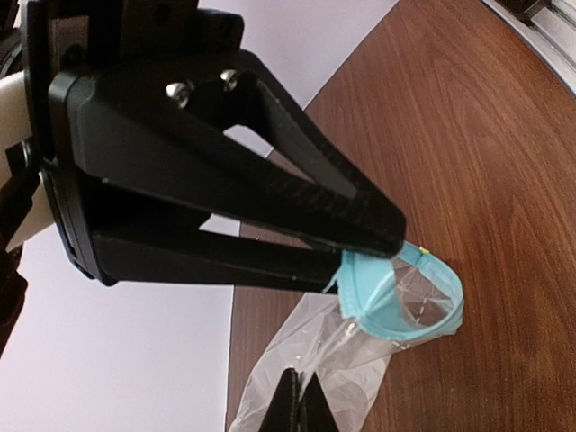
[request] depth of pixel column 149, row 33
a. 0.260 m b. 0.065 m c. 0.130 m
[reply] b. 0.065 m
[request] What depth would a depth sensor at the camera report for pixel column 544, row 296?
a. 0.060 m b. 0.149 m c. 0.094 m d. 0.235 m
[reply] b. 0.149 m
[request] What distance separates pixel column 530, row 274 from pixel column 309, row 207?
a. 0.191 m b. 0.120 m
[reply] a. 0.191 m
[request] I'm trying to tell which is farther from the camera, pixel column 530, row 274 or pixel column 431, row 111.
a. pixel column 530, row 274 b. pixel column 431, row 111
[reply] b. pixel column 431, row 111
[request] Estimate depth: pixel column 438, row 252.
a. 0.531 m b. 0.242 m
[reply] b. 0.242 m
[request] What's the distance to pixel column 309, row 207 from the camera position?
a. 0.122 m b. 0.489 m c. 0.245 m d. 0.061 m
[reply] d. 0.061 m
[request] From the camera, how far is pixel column 305, row 385?
a. 0.147 m b. 0.023 m c. 0.043 m d. 0.079 m
[reply] d. 0.079 m
[request] Roughly how far is pixel column 544, row 296 from pixel column 438, row 252 in the actual scene?
a. 0.050 m b. 0.213 m c. 0.439 m d. 0.104 m
[reply] d. 0.104 m
